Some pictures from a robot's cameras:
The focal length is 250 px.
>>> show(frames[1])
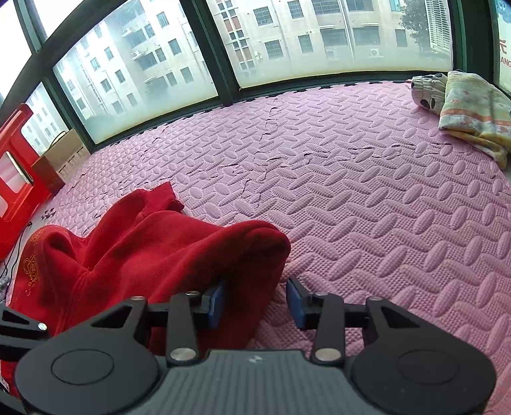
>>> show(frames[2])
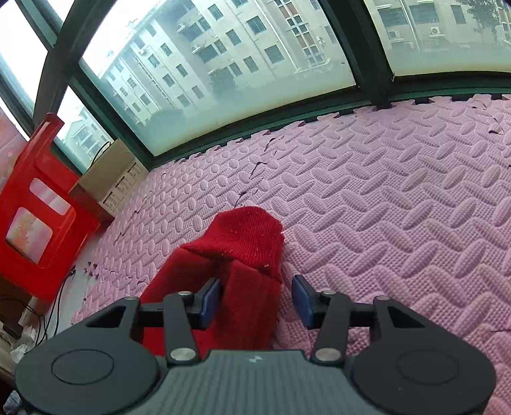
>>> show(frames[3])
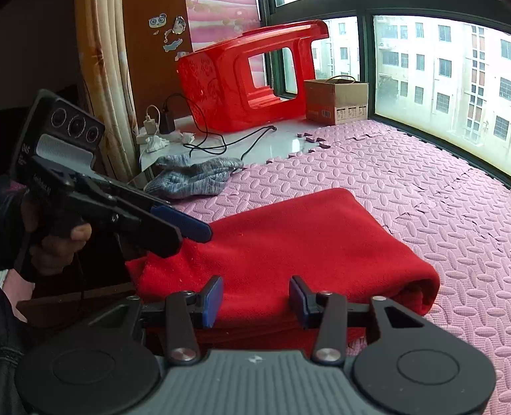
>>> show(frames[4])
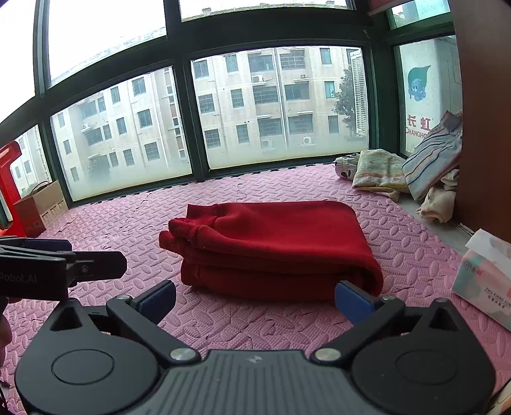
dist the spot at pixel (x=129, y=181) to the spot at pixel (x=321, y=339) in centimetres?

around 81.2 cm

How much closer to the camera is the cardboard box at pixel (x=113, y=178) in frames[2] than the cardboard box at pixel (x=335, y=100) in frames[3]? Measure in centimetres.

12.5 cm

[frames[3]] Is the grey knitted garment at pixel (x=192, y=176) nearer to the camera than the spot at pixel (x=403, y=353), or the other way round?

the spot at pixel (x=403, y=353)

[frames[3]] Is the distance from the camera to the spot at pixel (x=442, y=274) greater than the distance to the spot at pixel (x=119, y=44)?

nope

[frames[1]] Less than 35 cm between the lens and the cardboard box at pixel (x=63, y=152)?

nope

